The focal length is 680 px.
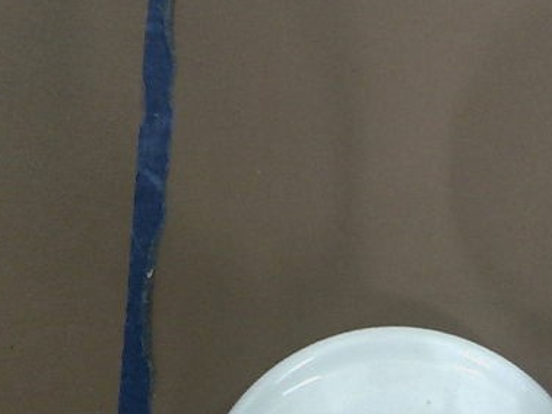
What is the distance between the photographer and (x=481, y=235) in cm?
18.9

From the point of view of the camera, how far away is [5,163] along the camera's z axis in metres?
0.207

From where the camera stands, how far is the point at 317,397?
17.8 cm

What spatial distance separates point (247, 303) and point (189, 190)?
1.45 inches

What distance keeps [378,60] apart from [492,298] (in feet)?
0.248

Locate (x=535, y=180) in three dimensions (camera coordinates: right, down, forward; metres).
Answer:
(0.074, -0.008, 0.187)

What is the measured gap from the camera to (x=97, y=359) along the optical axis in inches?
7.98

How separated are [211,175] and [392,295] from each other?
6.2cm

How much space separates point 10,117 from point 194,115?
0.176 feet

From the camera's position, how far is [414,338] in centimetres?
17.7

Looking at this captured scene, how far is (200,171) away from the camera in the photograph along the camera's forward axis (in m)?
0.200

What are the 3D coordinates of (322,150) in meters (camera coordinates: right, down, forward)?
(0.013, -0.016, 0.195)

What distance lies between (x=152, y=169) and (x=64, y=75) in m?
0.038

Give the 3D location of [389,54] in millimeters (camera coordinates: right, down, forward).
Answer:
(32, -44, 193)

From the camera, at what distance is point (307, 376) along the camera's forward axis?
0.588 feet

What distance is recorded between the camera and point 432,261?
0.626ft

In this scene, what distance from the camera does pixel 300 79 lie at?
0.196 metres
